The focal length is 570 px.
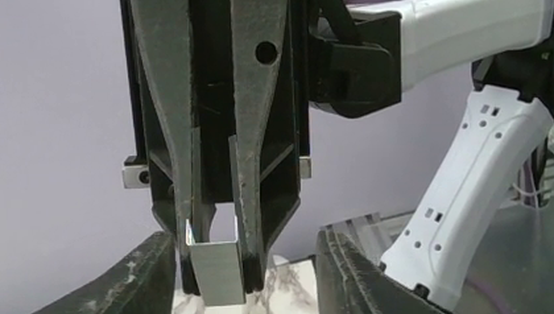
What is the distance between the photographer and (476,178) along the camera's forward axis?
0.484 meters

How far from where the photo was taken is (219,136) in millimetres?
190

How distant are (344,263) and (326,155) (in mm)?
661

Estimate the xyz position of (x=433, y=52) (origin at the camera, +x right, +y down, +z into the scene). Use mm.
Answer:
(105, -70, 387)

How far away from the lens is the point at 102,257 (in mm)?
803

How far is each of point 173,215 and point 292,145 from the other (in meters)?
0.053

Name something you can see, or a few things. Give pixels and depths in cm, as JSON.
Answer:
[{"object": "strip", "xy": [216, 269], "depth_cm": 15.4}]

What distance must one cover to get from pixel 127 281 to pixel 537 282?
2.137 feet

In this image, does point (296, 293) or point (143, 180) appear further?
point (296, 293)

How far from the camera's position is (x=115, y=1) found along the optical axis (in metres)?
0.649

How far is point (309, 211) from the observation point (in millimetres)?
815

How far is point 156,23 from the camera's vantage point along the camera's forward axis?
19.9 centimetres

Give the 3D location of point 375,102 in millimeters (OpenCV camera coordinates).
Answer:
(58, -32, 337)

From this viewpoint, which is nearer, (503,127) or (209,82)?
(209,82)

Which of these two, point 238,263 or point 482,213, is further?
point 482,213

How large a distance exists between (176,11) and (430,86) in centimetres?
59.5

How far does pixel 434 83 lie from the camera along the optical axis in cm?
74.5

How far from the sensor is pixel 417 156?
0.794 meters
